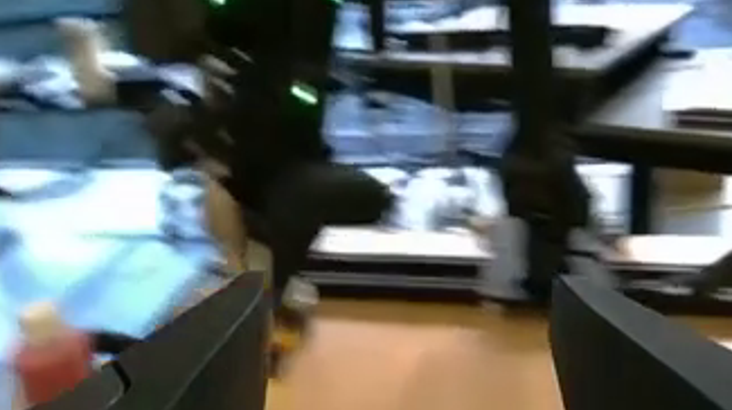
The lateral and vertical move bringing the gripper in line with the pink bottle at pixel x=52, y=354 is 19.7 centimetres left and 21.0 centimetres down.
The camera is separated from the pink bottle at pixel x=52, y=354 by 46.7 centimetres.
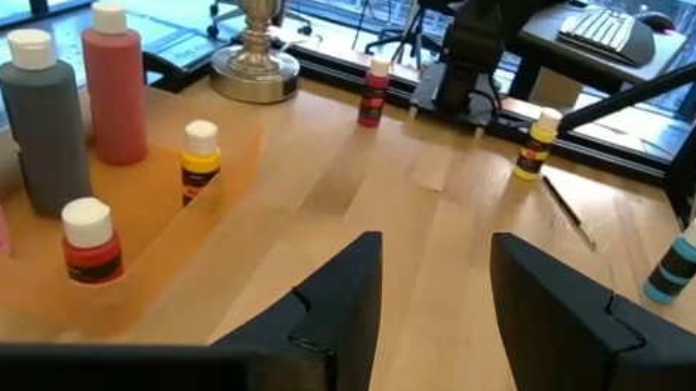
The lateral and vertical move bringing the gripper in line with the orange tray at pixel x=19, y=283 is 26.4 centimetres left and 12.8 centimetres down.
The camera is separated from the orange tray at pixel x=19, y=283 by 32.3 centimetres.
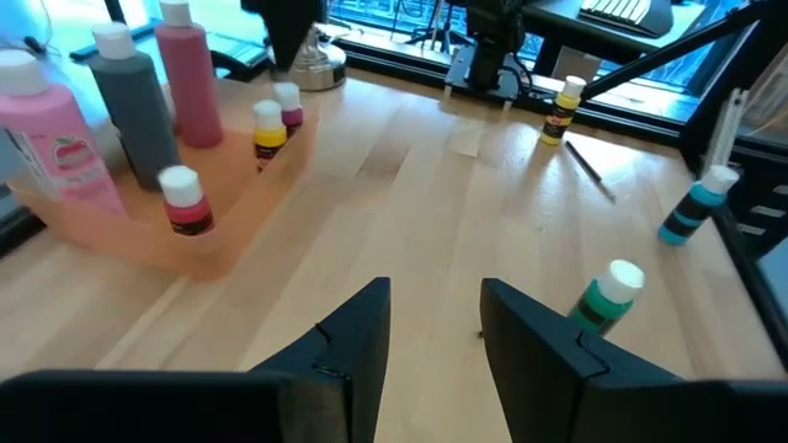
The lateral and vertical move bringing the gripper in line with the teal white-capped bottle at pixel x=603, y=305 is 14.9 centimetres right and 10.8 centimetres down.
The camera is separated from the orange tray at pixel x=138, y=239 by 33.0 centimetres.
